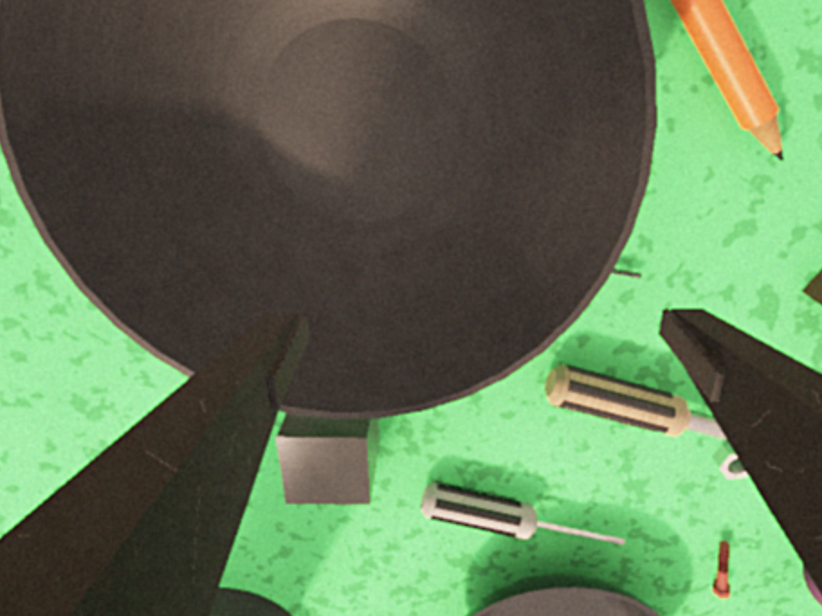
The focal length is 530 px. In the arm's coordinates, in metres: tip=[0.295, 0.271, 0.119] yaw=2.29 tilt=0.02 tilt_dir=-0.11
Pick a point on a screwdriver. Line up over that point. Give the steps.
Screwdriver: at (624, 402)
Where the gripper would land: (465, 196)
Offset right in the image ≈ 0.071 m
Offset up in the image ≈ -0.091 m
Image right, in the arm's axes = (cos(yaw), sin(yaw)) = (cos(2.29), sin(2.29)) = (-0.659, 0.752)
Image up, in the arm's axes = (-sin(yaw), cos(yaw)) = (-0.752, -0.659)
Move = offset right × image right + offset up × image up = 0.071 × (-0.659, 0.752) + (-0.091) × (-0.752, -0.659) = (0.022, 0.113) m
Goal = tip + move = (0.295, 0.271) + (0.022, 0.113) = (0.317, 0.384) m
Length of the move = √(0.022² + 0.113²) = 0.115 m
Lined up before the move (within 0.02 m)? 0.115 ≥ 0.02, so no
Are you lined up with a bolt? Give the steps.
Bolt: at (721, 575)
Where the gripper would land: (465, 196)
Offset right in the image ≈ 0.146 m
Offset up in the image ≈ -0.220 m
Image right, in the arm's axes = (cos(yaw), sin(yaw)) = (cos(2.29), sin(2.29)) = (-0.659, 0.752)
Image up, in the arm's axes = (-sin(yaw), cos(yaw)) = (-0.752, -0.659)
Move = offset right × image right + offset up × image up = 0.146 × (-0.659, 0.752) + (-0.220) × (-0.752, -0.659) = (0.069, 0.255) m
Goal = tip + move = (0.295, 0.271) + (0.069, 0.255) = (0.364, 0.526) m
Length of the move = √(0.069² + 0.255²) = 0.264 m
Lined up (within 0.02 m)? 0.264 ≥ 0.02, so no
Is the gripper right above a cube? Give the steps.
Cube: at (327, 460)
Where the gripper would land: (465, 196)
Offset right in the image ≈ -0.059 m
Offset up in the image ≈ -0.105 m
Image right, in the arm's axes = (cos(yaw), sin(yaw)) = (cos(2.29), sin(2.29)) = (-0.659, 0.752)
Image up, in the arm's axes = (-sin(yaw), cos(yaw)) = (-0.752, -0.659)
Move = offset right × image right + offset up × image up = -0.059 × (-0.659, 0.752) + (-0.105) × (-0.752, -0.659) = (0.118, 0.025) m
Goal = tip + move = (0.295, 0.271) + (0.118, 0.025) = (0.413, 0.296) m
Length of the move = √(0.118² + 0.025²) = 0.121 m
Lined up (within 0.02 m)? 0.121 ≥ 0.02, so no
